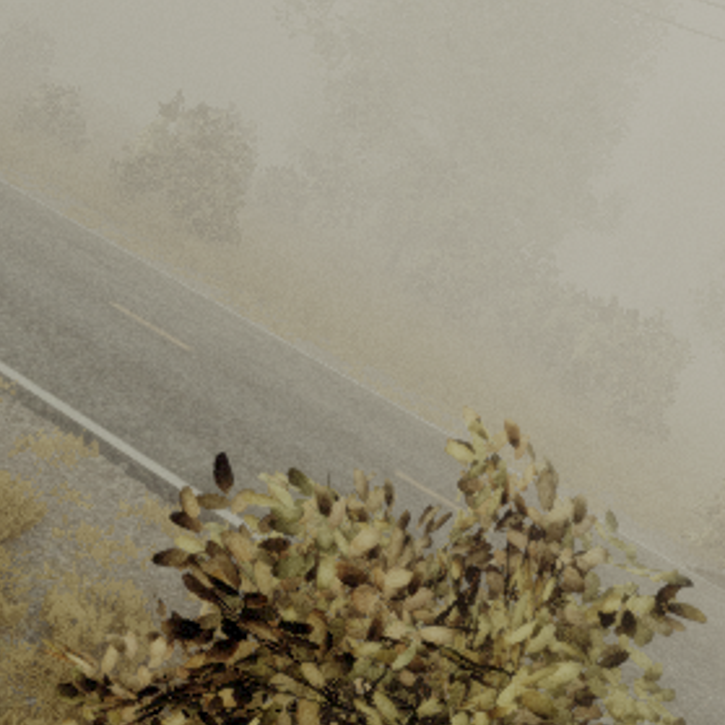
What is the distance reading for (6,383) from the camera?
416 inches

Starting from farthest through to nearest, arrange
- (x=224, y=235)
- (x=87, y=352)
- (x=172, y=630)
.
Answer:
(x=224, y=235) > (x=87, y=352) > (x=172, y=630)

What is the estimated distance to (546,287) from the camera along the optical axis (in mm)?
29141

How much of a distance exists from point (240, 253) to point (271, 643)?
68.0 feet

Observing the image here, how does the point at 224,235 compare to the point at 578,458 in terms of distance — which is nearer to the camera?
the point at 578,458

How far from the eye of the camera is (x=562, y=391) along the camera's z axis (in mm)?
23696

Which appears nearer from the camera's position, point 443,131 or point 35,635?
point 35,635

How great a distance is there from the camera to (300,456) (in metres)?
11.7

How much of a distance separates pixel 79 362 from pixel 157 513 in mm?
3634

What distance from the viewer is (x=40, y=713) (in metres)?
6.00

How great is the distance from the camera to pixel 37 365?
36.9 feet

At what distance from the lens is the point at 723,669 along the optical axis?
35.3 feet

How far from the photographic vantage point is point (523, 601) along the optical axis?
3.25 m

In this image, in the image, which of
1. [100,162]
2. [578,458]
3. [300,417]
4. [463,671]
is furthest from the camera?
[100,162]

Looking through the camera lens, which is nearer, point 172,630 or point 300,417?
point 172,630

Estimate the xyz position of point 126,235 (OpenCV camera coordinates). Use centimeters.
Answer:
(-577, -312, 2114)

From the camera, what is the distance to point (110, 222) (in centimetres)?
2176

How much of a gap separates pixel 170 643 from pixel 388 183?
32997mm

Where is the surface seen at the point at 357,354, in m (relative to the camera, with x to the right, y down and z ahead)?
(-0.06, -0.16, 19.21)

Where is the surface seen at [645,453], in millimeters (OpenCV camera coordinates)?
(7225, 2322, 20560)

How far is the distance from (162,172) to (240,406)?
12.1 metres

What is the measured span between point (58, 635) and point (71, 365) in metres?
5.88

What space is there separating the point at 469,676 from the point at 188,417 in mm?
8636
